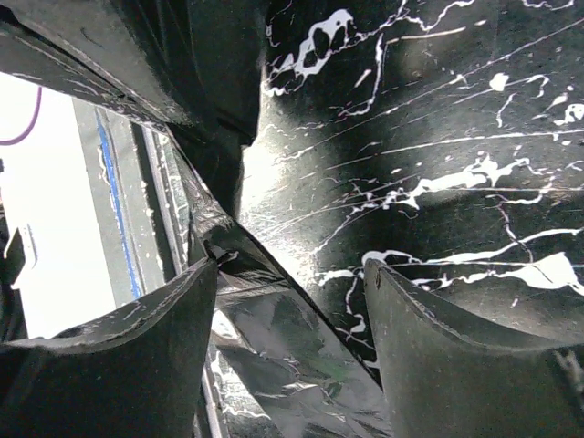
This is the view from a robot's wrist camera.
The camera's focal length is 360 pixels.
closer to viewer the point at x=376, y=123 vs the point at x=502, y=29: The point at x=502, y=29
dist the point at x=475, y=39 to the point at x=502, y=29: 0.01 m
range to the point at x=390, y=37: 0.17 m
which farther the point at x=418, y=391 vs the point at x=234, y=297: The point at x=234, y=297
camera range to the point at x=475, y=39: 0.15 m
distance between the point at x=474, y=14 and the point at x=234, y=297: 0.16 m
